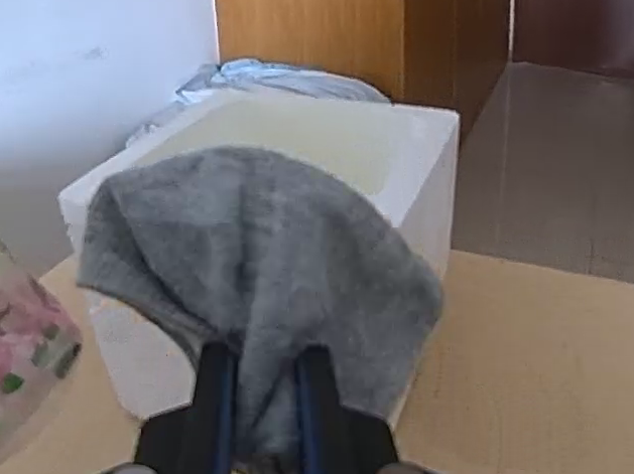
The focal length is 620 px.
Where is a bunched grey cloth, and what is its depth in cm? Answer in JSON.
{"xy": [263, 255], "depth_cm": 12.0}
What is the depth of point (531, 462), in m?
0.314
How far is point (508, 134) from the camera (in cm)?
268.1
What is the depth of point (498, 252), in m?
1.838
